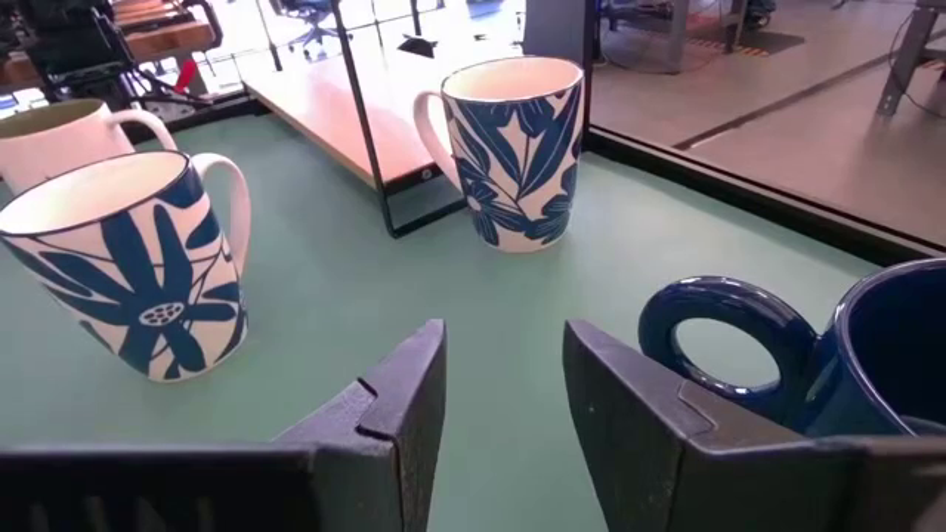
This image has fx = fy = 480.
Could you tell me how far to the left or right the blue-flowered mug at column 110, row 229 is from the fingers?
6.5 in to the left
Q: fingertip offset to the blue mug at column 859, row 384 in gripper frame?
3.2 in to the right / 0.4 in down / 0.0 in forward
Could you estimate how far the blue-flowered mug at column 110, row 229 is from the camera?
8.0 in
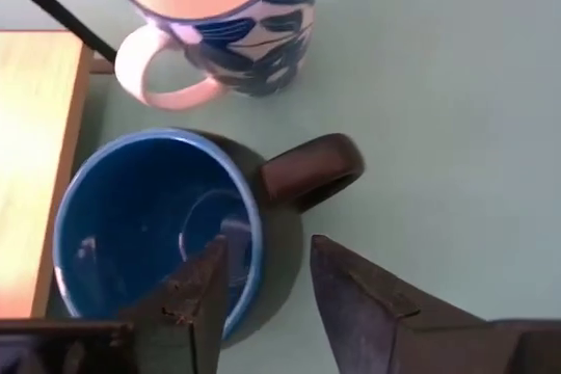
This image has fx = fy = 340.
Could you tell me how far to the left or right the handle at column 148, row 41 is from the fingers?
2.0 in to the left
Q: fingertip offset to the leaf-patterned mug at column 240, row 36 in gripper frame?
0.4 in to the left / 2.7 in up / 2.2 in forward
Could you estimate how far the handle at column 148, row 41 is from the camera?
5.8 in
